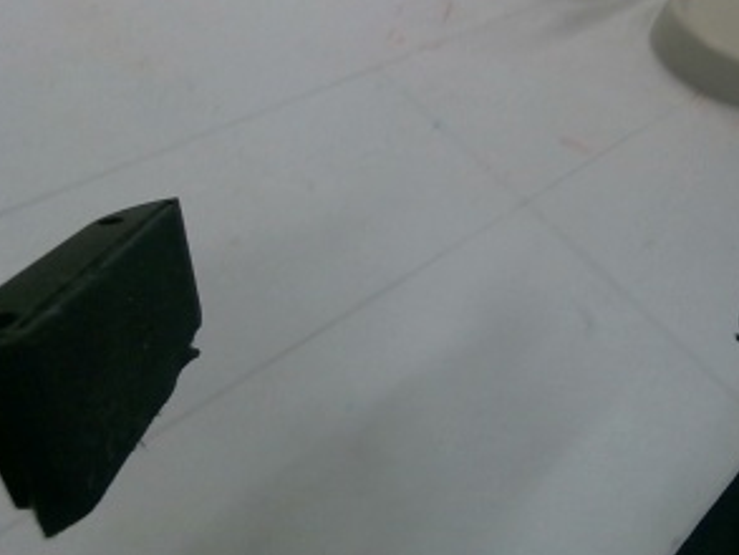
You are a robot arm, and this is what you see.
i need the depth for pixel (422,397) The camera is 15.5 centimetres from pixel (422,397).
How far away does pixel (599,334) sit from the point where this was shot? It's about 16.8 centimetres away.
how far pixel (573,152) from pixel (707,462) Close to 12.4 centimetres.
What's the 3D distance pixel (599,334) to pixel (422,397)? Approximately 6.1 centimetres.
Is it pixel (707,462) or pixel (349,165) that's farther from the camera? Pixel (349,165) is deeper.
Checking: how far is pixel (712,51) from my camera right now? Roughly 22.8 centimetres.
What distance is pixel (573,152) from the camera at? That's 21.3 centimetres.
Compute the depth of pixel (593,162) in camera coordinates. I'd estimate 21.0 centimetres.
